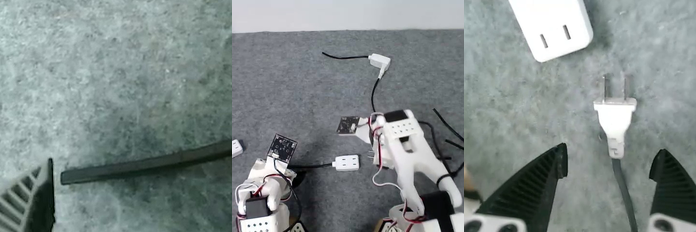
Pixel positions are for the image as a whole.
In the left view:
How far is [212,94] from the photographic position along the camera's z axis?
0.151 m

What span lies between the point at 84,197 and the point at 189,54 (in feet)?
0.216

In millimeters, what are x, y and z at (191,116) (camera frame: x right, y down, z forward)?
(27, 0, 151)

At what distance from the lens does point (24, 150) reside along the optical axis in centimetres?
16.7

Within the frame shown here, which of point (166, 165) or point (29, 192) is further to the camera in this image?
point (166, 165)

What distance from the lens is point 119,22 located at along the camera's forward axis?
0.543ft

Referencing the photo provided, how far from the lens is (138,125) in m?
0.156

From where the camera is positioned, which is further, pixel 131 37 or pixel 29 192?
pixel 131 37

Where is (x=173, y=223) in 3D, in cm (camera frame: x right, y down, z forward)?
(2.0, 3.7, 14.7)

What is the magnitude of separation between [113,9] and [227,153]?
7.1 cm

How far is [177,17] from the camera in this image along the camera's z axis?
159 millimetres

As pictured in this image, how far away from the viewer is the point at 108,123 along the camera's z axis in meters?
0.159

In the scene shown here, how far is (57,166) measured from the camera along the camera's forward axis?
0.162 meters

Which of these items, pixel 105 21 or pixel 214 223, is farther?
pixel 105 21

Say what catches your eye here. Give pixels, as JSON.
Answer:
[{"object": "black cable", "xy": [222, 146]}]

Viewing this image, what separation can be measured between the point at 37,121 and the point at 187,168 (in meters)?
0.062

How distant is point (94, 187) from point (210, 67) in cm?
6.1

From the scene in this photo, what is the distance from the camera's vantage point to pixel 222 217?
143 millimetres
